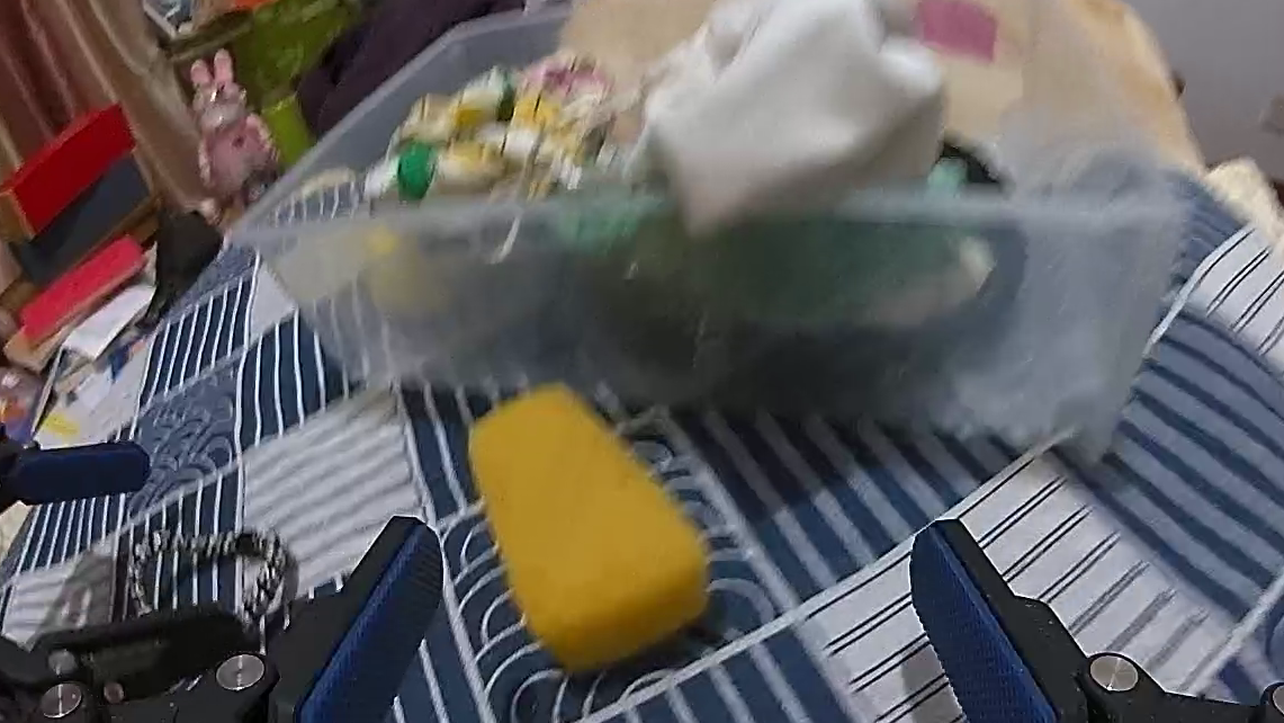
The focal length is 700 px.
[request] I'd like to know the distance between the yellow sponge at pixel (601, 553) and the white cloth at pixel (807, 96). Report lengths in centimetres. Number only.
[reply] 9.5
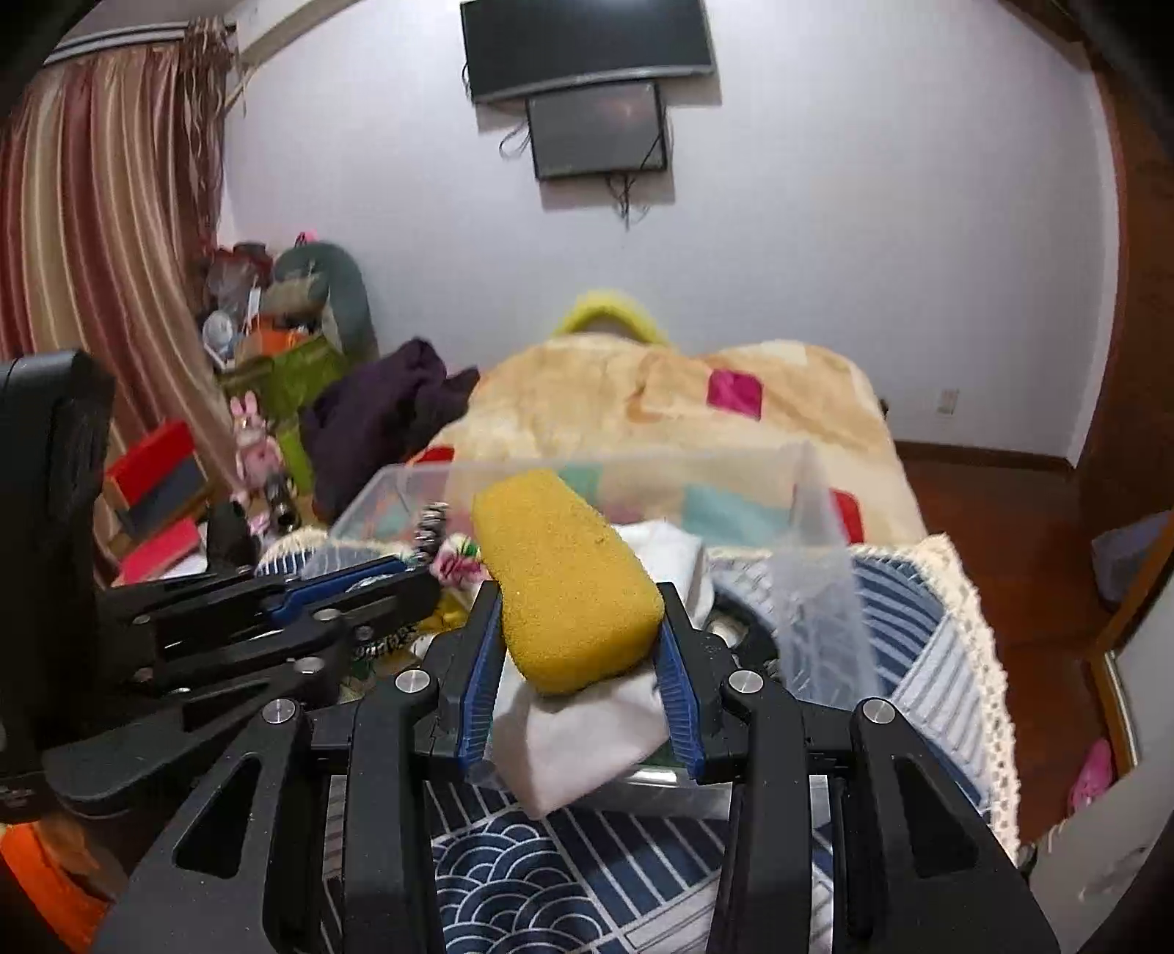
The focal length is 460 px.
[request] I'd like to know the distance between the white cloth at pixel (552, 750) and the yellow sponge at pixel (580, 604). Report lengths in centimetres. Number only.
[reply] 3.9
